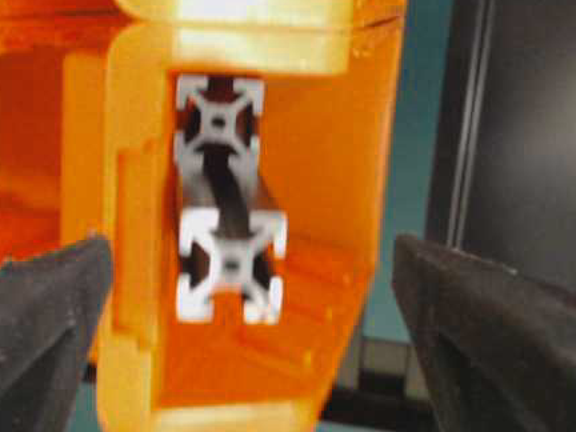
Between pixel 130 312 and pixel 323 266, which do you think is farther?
pixel 323 266

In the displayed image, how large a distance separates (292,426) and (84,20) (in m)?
0.154

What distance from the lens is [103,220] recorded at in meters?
0.205

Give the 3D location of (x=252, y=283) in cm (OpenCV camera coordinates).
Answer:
(-0.7, 1.3, 16.7)

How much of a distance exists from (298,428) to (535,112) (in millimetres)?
178

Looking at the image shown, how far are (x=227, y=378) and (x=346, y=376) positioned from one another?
15.1 cm

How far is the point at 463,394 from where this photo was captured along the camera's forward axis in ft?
0.428

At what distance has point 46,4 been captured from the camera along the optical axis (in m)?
0.265

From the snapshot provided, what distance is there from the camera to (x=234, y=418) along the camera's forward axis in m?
0.222

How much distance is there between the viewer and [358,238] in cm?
35.9

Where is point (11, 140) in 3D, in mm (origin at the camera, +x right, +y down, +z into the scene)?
(-119, -33, 369)

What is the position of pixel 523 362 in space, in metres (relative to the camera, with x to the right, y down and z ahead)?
(0.029, 0.018, 0.109)

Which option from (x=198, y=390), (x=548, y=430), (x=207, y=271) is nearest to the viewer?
(x=548, y=430)

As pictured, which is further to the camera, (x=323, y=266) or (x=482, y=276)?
(x=323, y=266)

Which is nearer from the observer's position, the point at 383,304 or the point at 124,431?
the point at 124,431

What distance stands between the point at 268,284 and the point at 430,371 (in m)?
0.040

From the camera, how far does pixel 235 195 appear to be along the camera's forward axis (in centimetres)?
18.3

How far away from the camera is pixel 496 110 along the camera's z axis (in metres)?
0.347

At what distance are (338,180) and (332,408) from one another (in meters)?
0.098

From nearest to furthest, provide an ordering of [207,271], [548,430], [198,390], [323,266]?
1. [548,430]
2. [207,271]
3. [198,390]
4. [323,266]

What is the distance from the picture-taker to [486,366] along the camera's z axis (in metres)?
0.120

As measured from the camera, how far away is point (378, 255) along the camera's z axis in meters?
0.365

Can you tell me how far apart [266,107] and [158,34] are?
0.162m
